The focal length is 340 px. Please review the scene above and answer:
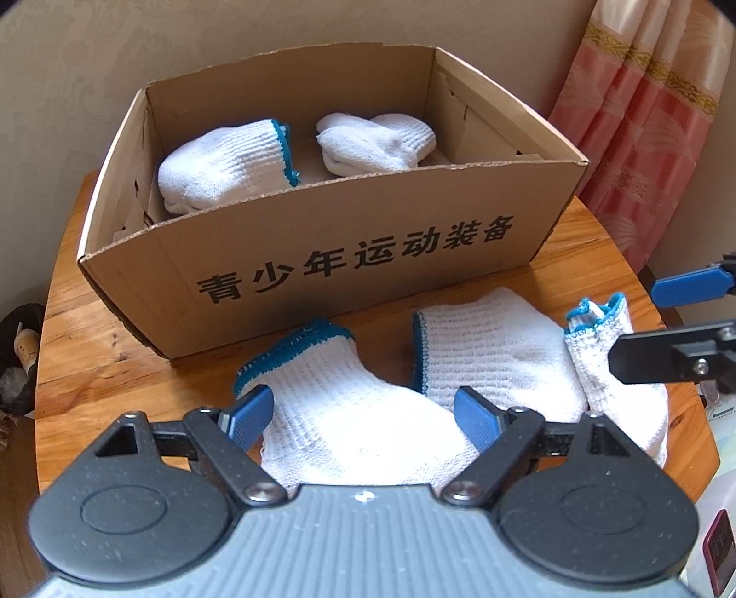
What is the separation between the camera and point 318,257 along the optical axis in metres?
0.173

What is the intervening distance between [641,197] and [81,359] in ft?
3.758

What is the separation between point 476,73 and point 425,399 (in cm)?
26.8

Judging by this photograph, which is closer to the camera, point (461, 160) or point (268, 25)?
point (461, 160)

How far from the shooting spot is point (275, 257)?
0.162 meters

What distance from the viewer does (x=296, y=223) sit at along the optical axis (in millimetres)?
148

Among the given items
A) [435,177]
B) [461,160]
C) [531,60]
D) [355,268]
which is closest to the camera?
[435,177]

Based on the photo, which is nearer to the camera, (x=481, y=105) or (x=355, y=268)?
(x=355, y=268)

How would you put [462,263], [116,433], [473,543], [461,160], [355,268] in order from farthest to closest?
[461,160] → [462,263] → [355,268] → [116,433] → [473,543]

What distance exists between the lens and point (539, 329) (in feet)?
0.626

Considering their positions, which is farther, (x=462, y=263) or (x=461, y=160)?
(x=461, y=160)

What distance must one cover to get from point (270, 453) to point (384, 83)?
0.338 meters

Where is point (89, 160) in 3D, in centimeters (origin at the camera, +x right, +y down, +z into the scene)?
(-47.1, -25.7, 40.2)

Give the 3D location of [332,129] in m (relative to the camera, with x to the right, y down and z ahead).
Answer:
(-0.027, -0.158, 0.270)

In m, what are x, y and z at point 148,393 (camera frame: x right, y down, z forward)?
(-0.142, 0.055, 0.190)

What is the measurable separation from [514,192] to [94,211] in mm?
225

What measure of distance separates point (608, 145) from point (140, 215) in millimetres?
940

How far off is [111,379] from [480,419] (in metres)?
0.234

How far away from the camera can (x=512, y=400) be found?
173mm

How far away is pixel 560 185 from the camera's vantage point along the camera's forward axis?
18.2cm

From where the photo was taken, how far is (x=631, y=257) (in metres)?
0.792

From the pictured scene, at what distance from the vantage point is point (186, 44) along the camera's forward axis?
33.7cm

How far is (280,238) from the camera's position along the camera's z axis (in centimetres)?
15.2
